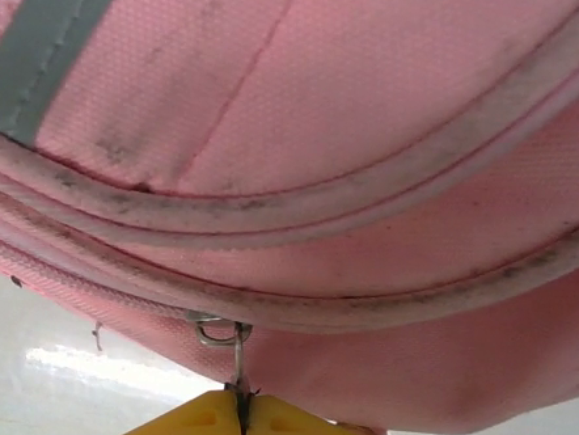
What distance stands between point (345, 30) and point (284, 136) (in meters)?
0.014

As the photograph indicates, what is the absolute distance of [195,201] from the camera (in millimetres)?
68

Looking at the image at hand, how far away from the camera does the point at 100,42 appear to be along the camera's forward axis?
58 mm

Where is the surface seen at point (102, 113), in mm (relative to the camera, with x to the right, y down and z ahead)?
(-23, -13, 62)

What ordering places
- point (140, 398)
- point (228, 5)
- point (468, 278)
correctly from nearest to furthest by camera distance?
point (228, 5) → point (468, 278) → point (140, 398)

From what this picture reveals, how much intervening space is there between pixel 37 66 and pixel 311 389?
0.249 ft

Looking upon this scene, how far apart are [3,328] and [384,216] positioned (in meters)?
0.174

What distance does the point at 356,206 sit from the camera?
6.8cm

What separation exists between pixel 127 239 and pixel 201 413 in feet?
0.102

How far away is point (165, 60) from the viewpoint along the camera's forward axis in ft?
0.195

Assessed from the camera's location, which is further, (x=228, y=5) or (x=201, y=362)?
(x=201, y=362)

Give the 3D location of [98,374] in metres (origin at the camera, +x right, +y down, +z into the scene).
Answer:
(-0.071, 0.059, 0.184)

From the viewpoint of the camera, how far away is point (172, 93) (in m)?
0.061

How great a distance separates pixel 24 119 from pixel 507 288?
0.070 m

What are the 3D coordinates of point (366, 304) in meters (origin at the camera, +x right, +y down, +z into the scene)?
(0.011, 0.013, 0.079)

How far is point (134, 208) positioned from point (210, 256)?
0.043ft

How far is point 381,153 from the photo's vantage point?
0.065 meters

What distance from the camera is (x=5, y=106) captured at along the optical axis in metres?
0.060

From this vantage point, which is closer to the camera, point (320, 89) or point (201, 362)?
point (320, 89)

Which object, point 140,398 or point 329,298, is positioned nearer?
point 329,298

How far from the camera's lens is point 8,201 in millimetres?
68

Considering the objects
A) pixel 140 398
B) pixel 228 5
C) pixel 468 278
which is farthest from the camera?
pixel 140 398

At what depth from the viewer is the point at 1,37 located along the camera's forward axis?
0.187 ft
